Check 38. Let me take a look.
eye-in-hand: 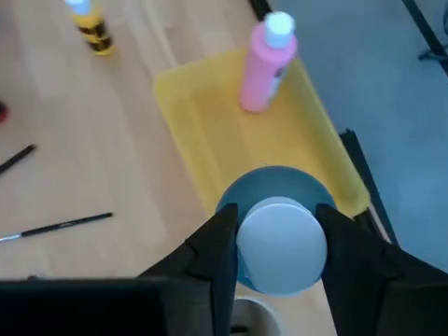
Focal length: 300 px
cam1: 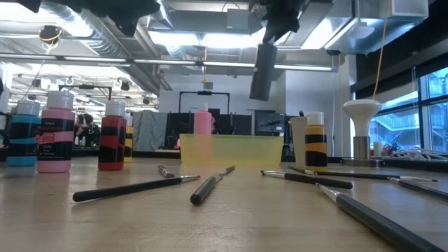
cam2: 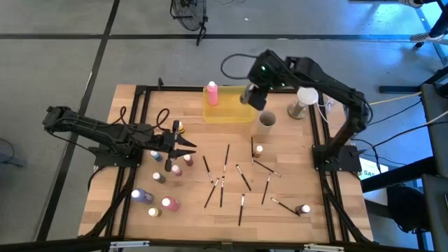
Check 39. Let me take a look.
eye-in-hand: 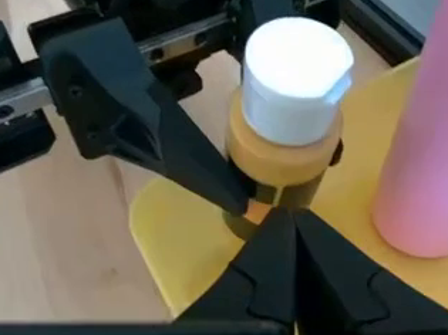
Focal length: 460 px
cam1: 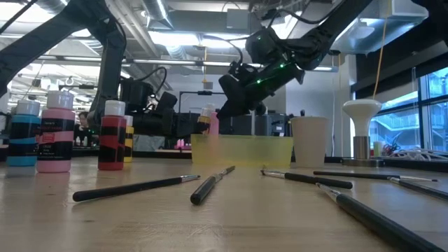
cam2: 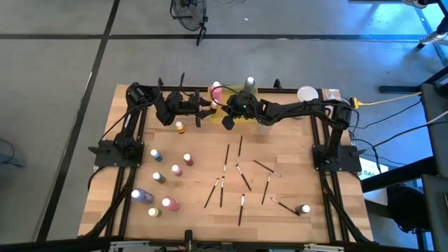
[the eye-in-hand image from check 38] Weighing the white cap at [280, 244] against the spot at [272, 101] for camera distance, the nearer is the white cap at [280, 244].
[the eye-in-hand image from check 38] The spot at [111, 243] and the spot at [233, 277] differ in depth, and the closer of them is the spot at [233, 277].
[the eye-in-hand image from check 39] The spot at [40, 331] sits 3.6 centimetres from the camera.
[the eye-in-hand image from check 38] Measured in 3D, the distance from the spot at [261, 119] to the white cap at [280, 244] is 36.5 centimetres.
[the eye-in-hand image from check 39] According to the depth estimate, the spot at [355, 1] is 32.5 centimetres from the camera.
